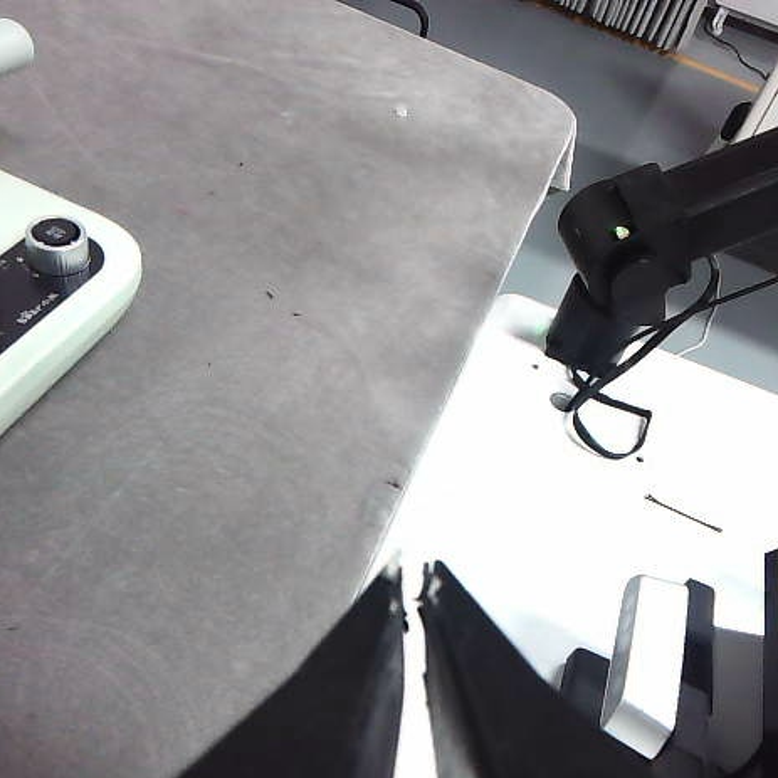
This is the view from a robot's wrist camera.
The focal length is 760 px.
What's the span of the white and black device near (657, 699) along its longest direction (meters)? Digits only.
0.074

